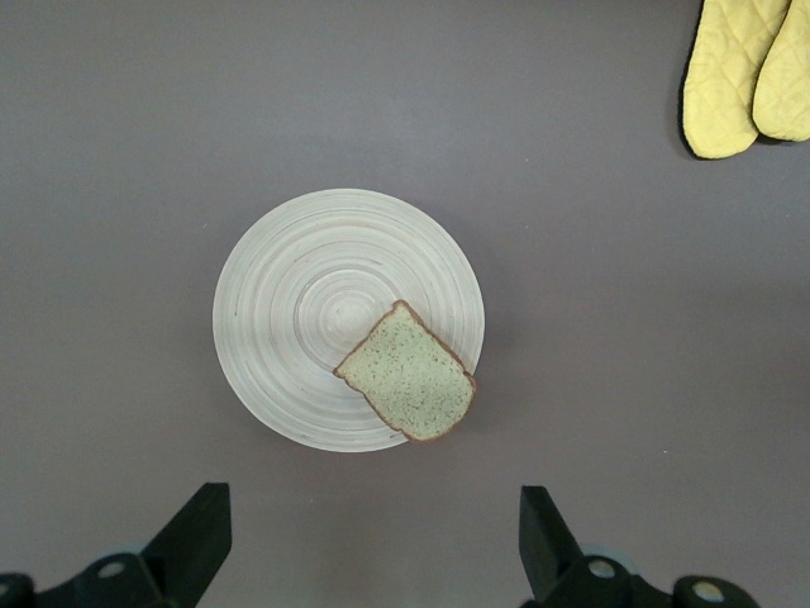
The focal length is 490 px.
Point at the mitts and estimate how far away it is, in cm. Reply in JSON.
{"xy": [741, 76], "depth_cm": 54.1}
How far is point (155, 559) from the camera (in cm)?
11.4
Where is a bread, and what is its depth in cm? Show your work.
Position in the image: (408, 373)
Opposite edges: (368, 336), (457, 421)
Size in pixels = √((457 - 368)² + (421 - 336)²) = 123 px
Actual size ≈ 13.9 cm
Distance = focal length · actual size / size in pixels = 490 · 13.9 / 123 = 55.4 cm
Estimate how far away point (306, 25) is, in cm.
51.9
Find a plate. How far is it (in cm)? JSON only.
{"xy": [292, 318], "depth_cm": 56.8}
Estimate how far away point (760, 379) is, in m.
0.613
